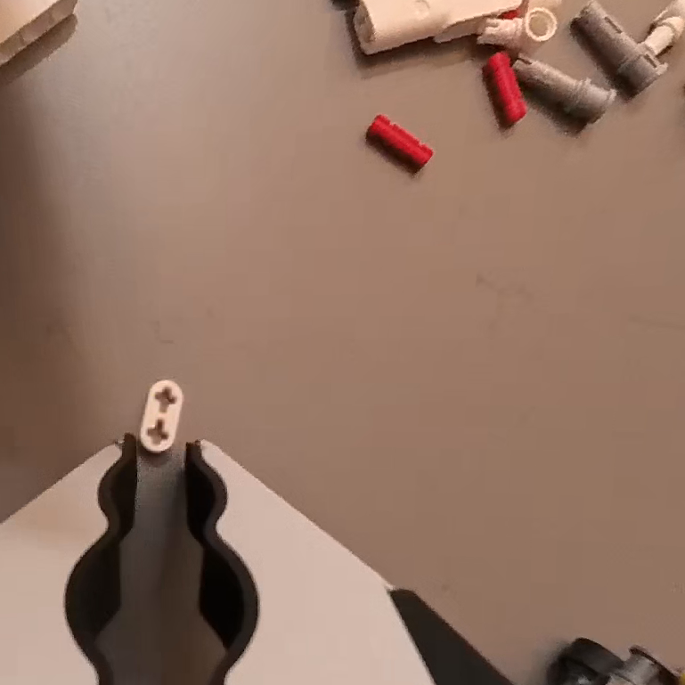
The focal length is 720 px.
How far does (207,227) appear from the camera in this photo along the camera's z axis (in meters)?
0.168

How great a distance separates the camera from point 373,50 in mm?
188

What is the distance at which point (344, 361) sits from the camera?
0.568 feet

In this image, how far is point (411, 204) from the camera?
0.188 m

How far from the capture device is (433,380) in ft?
0.591

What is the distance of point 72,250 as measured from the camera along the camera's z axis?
0.510ft
